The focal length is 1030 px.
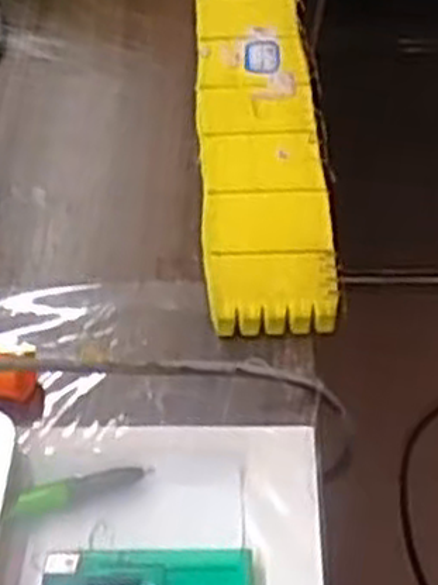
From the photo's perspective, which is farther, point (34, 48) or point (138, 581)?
point (34, 48)

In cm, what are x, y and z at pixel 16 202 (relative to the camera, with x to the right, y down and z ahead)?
(-10.7, -4.7, 53.6)

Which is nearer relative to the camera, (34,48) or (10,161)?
(10,161)

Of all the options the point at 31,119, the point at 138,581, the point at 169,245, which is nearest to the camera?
the point at 138,581

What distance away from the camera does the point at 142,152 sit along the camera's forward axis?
1.825ft

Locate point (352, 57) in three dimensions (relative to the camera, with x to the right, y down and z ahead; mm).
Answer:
(183, -323, 1406)

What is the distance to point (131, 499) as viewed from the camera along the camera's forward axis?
1.349 feet

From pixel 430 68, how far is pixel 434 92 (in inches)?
1.34

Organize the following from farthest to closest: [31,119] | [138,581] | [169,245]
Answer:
[31,119]
[169,245]
[138,581]

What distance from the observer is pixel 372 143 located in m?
1.487

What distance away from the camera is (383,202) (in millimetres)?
1551

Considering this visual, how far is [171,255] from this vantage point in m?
0.505

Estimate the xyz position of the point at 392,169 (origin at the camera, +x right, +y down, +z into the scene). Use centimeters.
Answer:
(25.5, -18.1, 151.9)

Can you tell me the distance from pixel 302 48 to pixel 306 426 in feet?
0.819

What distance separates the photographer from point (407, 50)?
146.1cm

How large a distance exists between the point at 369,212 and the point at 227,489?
3.880 ft

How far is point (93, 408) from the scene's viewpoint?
1.470 ft

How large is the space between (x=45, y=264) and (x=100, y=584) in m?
0.179

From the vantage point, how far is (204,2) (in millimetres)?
631

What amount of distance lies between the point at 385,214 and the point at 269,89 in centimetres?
101.7

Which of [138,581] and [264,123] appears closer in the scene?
[138,581]

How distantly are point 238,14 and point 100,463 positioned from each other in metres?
0.313

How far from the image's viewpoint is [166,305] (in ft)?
1.594
